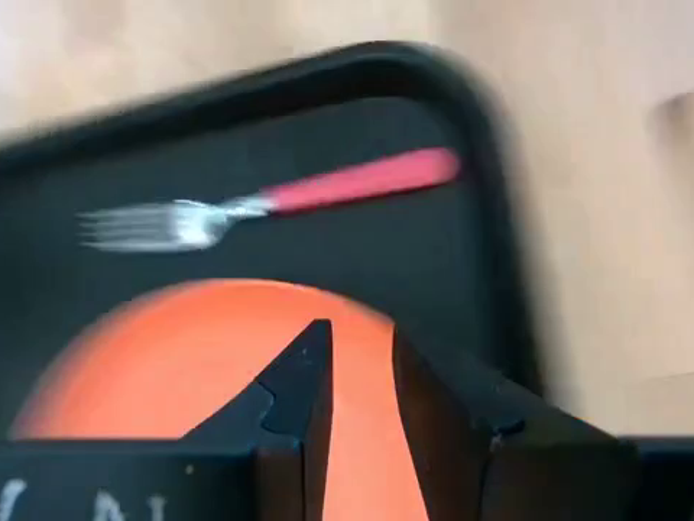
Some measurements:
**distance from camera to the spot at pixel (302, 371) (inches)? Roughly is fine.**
3 inches

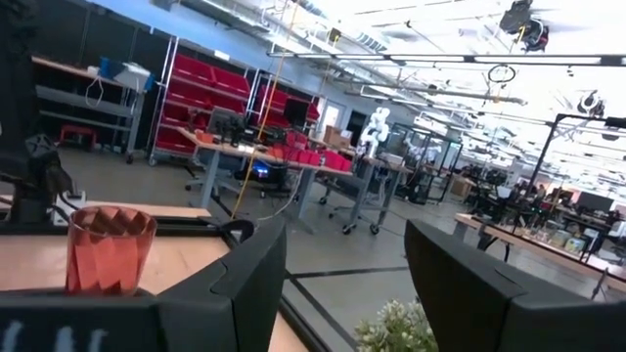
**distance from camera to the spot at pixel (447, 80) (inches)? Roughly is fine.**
190 inches

